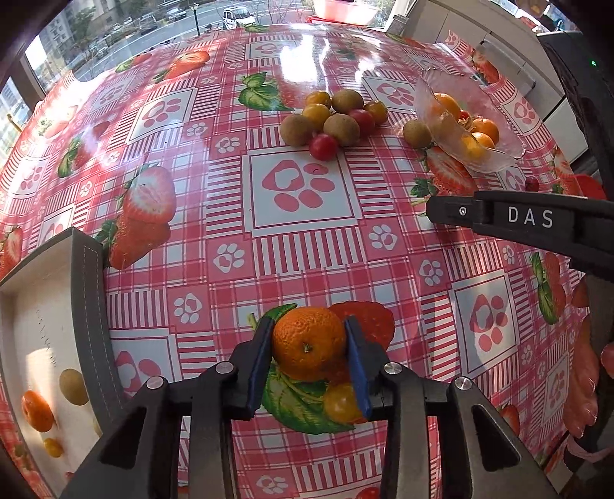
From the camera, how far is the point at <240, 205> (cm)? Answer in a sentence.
The distance from the camera to the point at <240, 205> is 14.8 centimetres.
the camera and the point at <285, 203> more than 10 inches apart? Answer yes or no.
No.
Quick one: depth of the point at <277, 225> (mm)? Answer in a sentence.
The point at <277, 225> sits 146 millimetres from the camera.
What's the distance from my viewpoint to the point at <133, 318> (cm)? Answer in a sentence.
In this image, the depth of the point at <133, 318> is roughly 12.0 centimetres.
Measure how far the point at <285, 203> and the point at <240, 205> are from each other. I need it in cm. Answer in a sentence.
The 3D distance between the point at <285, 203> and the point at <240, 205> comes to 3.0 centimetres.
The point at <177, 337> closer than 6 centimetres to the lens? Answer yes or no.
No.
